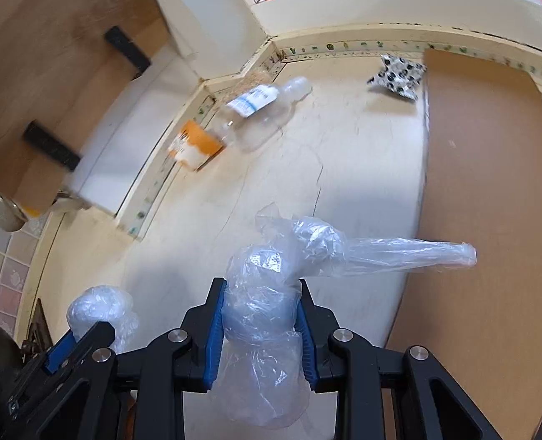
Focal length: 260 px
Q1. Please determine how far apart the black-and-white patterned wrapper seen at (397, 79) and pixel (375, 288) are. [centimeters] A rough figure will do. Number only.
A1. 22

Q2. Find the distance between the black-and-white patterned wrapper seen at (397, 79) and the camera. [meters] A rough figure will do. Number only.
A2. 0.23

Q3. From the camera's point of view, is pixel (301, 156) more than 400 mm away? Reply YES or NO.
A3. NO

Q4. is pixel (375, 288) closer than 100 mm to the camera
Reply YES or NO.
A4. NO

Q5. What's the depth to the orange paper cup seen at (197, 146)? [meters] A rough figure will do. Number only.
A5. 0.30

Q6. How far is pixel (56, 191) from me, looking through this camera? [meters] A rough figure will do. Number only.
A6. 0.23

